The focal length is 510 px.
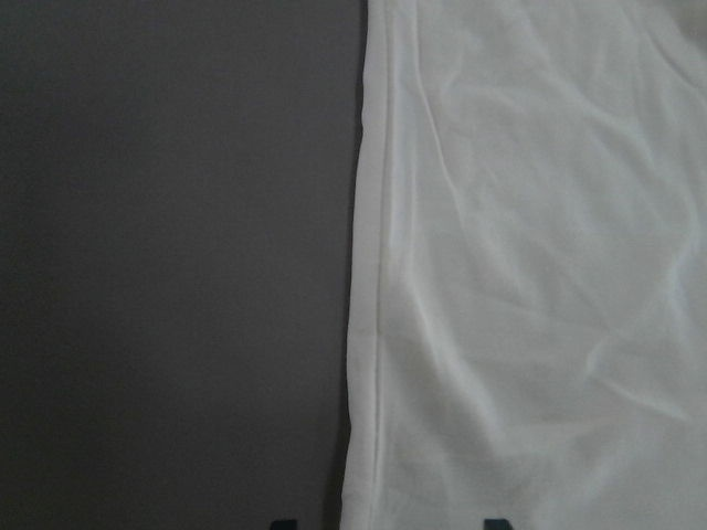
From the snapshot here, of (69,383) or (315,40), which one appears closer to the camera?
(69,383)

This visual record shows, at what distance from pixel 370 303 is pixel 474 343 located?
38 millimetres

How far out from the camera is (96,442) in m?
0.16

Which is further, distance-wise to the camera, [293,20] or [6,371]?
[293,20]

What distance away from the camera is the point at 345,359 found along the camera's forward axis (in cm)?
16.9

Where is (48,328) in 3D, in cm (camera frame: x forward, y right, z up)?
(15.9, -9.5, -1.9)

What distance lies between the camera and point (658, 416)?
17.9 cm

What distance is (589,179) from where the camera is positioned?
189mm

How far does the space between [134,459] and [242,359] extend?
44 millimetres

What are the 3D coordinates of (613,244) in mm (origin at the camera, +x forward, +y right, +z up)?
(186, 94, 9)

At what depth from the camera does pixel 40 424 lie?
0.15m

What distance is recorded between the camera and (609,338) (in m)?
0.18

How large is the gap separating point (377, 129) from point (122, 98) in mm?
87

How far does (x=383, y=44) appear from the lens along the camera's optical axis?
7.31 inches

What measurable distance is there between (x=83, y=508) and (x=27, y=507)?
1.6cm

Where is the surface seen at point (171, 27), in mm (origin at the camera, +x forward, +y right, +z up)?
(177, -63, 83)

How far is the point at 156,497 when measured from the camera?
0.16m

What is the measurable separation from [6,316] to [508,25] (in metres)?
0.20

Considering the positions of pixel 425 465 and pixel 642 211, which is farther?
pixel 642 211

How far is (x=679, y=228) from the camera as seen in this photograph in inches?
7.51

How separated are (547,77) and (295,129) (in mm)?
97
